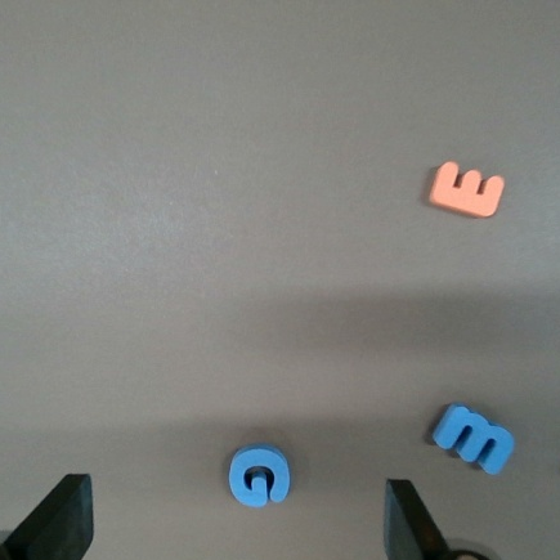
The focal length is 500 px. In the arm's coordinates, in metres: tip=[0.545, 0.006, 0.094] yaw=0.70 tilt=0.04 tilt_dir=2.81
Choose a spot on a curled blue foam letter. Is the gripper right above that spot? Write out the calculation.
Curled blue foam letter: pixel (259, 462)
Going straight down, the gripper lands at: (255, 421)
Error right in the picture ≈ 0.003 m
Error up in the picture ≈ -0.020 m
Picture right, in the arm's axes = (cos(yaw), sin(yaw)) = (cos(0.70), sin(0.70)) = (0.765, 0.644)
Picture up, in the arm's axes = (-sin(yaw), cos(yaw)) = (-0.644, 0.765)
Move = error right × picture right + error up × picture up = 0.003 × (0.765, 0.644) + (-0.020) × (-0.644, 0.765) = (0.015, -0.013) m
Goal = tip + move = (0.545, 0.006) + (0.015, -0.013) = (0.560, -0.007) m
Length of the move = √(0.015² + (-0.013)²) = 0.01985 m
Lined up (within 0.02 m)? 0.01985 < 0.02, so yes
